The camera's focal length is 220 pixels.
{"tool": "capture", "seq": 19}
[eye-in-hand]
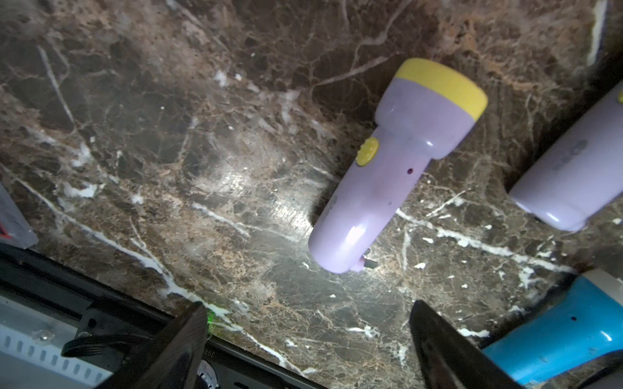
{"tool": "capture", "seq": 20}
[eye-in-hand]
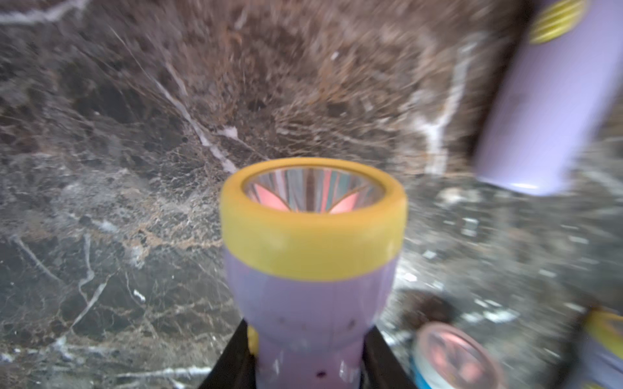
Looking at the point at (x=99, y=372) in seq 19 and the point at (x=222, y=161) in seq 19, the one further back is the point at (x=99, y=372) in seq 19.
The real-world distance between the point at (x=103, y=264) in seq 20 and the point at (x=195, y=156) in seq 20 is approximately 10cm.
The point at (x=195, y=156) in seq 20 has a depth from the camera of 13cm.
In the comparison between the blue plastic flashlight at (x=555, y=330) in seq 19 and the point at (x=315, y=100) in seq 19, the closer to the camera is the point at (x=315, y=100) in seq 19.
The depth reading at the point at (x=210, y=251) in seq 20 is 15cm.
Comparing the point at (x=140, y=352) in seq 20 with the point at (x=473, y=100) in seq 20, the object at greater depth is the point at (x=140, y=352) in seq 20.
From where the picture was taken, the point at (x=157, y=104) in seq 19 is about 14cm away.
